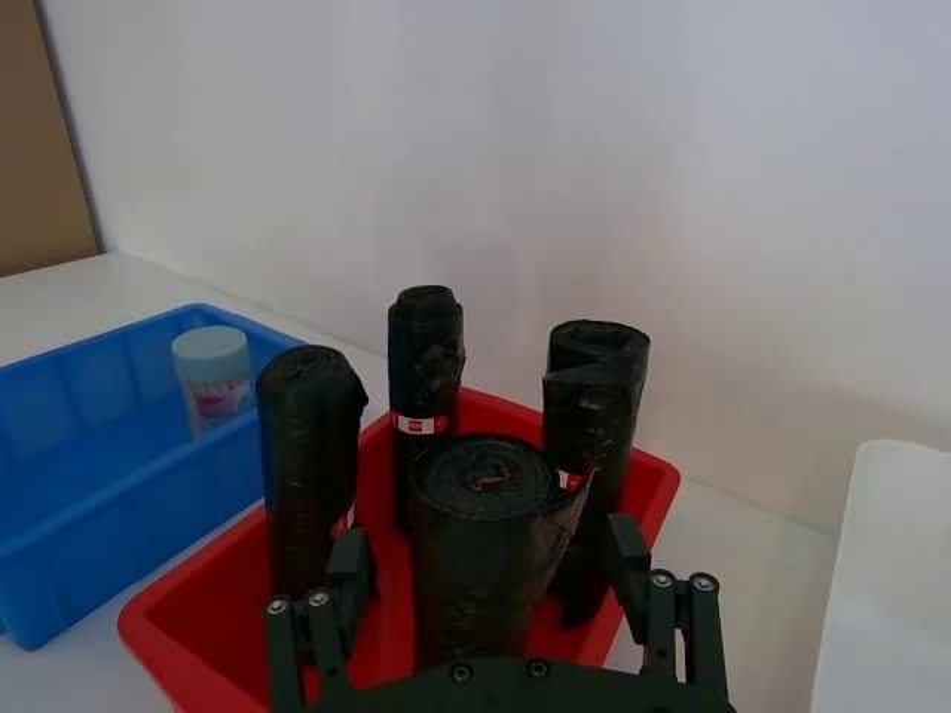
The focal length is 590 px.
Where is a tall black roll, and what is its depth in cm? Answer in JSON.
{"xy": [312, 397], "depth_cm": 22.0}
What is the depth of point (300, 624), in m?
0.137
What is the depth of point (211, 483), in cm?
34.8
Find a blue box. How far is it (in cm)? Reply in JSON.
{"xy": [110, 489], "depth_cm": 29.7}
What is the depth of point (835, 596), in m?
0.209
